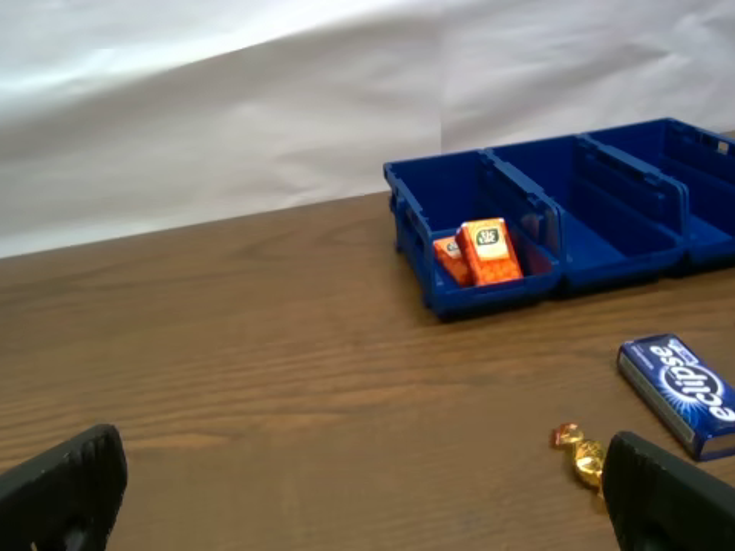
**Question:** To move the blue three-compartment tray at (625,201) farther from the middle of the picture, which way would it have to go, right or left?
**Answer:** right

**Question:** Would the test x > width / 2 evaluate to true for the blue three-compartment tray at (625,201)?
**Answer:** yes

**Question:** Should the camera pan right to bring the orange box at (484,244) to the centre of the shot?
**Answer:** yes

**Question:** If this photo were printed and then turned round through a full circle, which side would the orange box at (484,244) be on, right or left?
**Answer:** right

